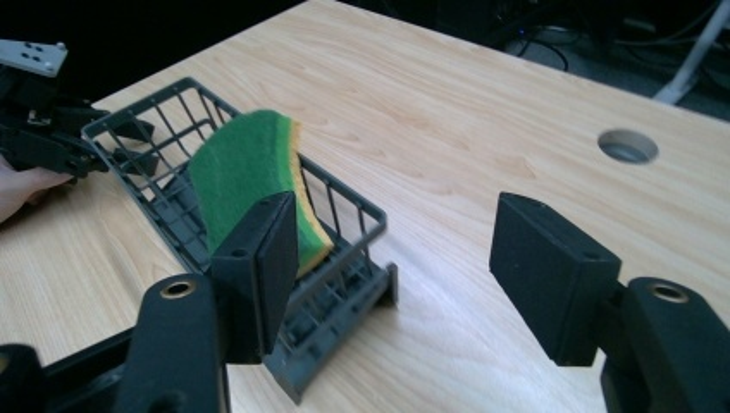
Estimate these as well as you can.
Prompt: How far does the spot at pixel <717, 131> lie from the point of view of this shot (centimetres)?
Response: I'd estimate 35.1 cm.

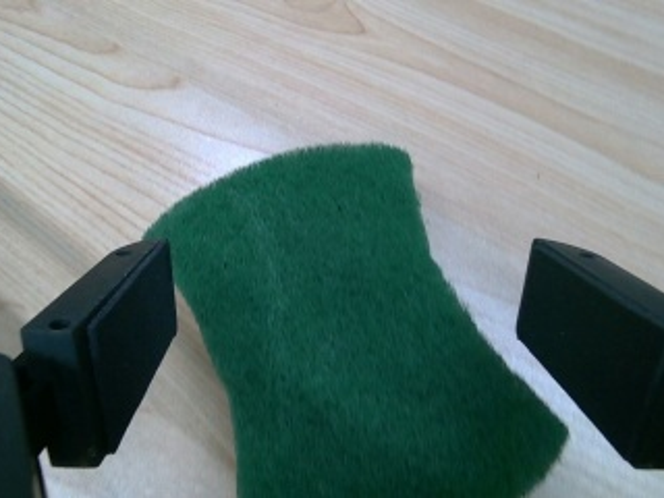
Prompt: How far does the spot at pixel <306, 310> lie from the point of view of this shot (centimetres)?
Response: I'd estimate 10.7 cm.

